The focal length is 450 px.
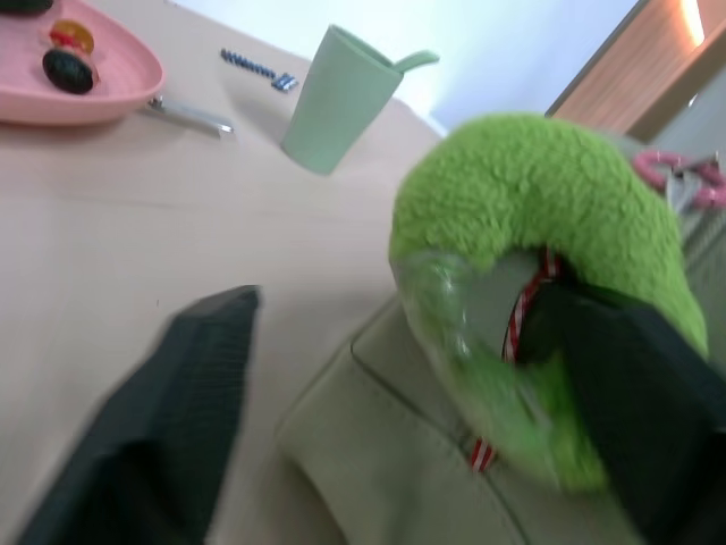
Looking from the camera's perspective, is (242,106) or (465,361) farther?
(242,106)

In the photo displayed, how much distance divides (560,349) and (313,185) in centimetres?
31.0

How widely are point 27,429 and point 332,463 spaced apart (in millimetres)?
92

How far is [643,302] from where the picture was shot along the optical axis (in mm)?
87

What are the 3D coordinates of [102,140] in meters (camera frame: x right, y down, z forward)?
(-0.152, -0.078, 0.258)

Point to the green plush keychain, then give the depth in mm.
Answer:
[545,239], 100 mm

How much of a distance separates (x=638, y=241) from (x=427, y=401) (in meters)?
0.061

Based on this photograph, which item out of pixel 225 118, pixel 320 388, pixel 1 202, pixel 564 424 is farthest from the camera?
pixel 225 118

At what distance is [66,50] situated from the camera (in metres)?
0.245

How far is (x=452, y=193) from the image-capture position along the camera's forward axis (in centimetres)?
9.6

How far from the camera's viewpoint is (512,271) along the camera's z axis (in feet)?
0.343

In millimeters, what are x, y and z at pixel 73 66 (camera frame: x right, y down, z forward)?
(-159, -114, 241)

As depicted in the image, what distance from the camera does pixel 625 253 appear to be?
0.093 metres

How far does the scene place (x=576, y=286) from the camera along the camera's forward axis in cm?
9.8

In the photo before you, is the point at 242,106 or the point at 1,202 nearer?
the point at 1,202

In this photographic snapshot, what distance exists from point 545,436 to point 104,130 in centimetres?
28.6

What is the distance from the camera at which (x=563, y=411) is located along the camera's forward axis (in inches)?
3.65

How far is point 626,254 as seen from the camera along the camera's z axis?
0.303 feet
